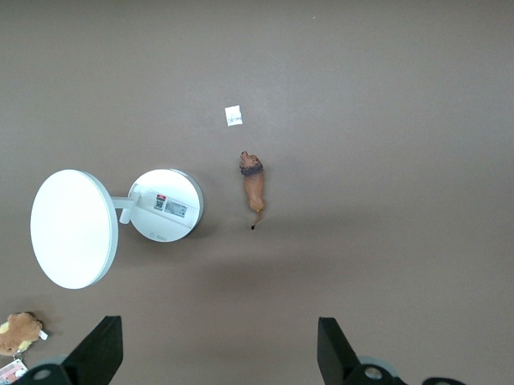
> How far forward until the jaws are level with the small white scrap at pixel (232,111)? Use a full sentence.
Counting only the direction the gripper points, the small white scrap at pixel (232,111) is ahead of the jaw tips by 15.3in.
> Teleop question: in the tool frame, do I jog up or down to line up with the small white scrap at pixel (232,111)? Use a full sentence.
In the end effector's frame, pointing straight at the small white scrap at pixel (232,111) requires the gripper to move up.
